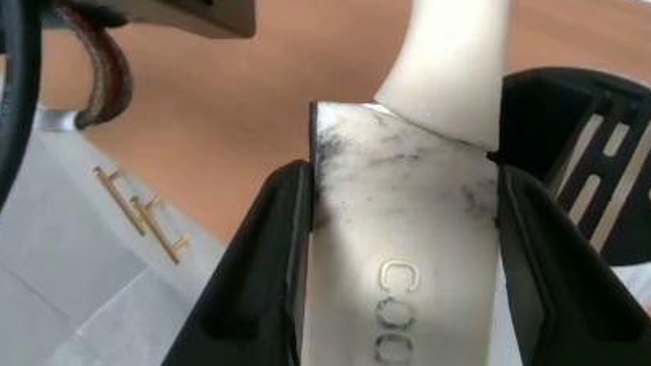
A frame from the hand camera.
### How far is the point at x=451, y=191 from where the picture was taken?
Estimated at 5.3 inches.

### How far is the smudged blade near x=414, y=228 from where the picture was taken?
Estimated at 5.2 inches.

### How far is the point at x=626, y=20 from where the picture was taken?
Estimated at 26.9 inches.

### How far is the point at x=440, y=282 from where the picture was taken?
Estimated at 5.1 inches.

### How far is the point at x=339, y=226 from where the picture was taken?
Estimated at 5.3 inches.

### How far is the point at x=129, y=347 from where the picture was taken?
Estimated at 53.8 inches.

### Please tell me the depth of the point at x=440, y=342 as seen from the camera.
About 5.0 inches.

